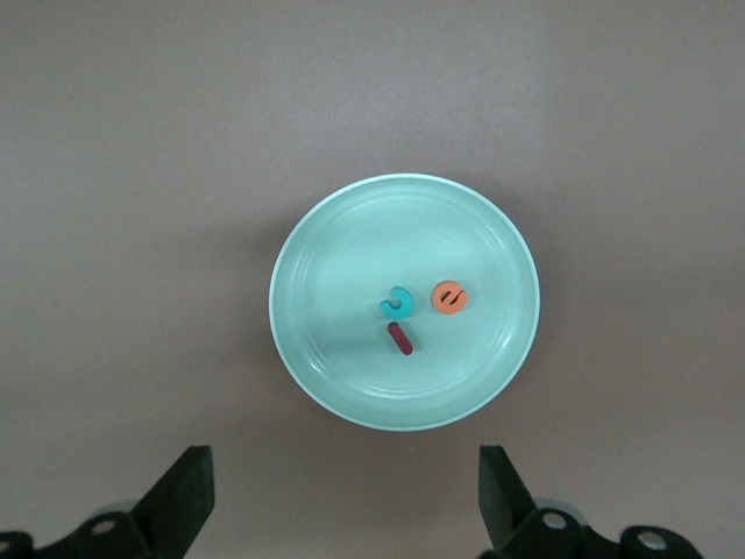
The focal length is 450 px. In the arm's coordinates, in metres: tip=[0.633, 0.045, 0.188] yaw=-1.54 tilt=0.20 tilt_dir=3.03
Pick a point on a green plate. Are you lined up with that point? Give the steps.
Green plate: pixel (336, 268)
Where the gripper would land: (369, 295)
Offset right in the image ≈ -0.023 m
Offset up in the image ≈ 0.022 m
Image right, in the arm's axes = (cos(yaw), sin(yaw)) = (cos(-1.54), sin(-1.54)) = (0.031, -1.000)
Image up, in the arm's axes = (-sin(yaw), cos(yaw)) = (1.000, 0.031)
Move = offset right × image right + offset up × image up = -0.023 × (0.031, -1.000) + 0.022 × (1.000, 0.031) = (0.021, 0.024) m
Target = tip + move = (0.633, 0.045) + (0.021, 0.024) = (0.654, 0.069) m
Distance to move = √(0.021² + 0.024²) = 0.032 m
Lined up (within 0.02 m)? 0.032 ≥ 0.02, so no
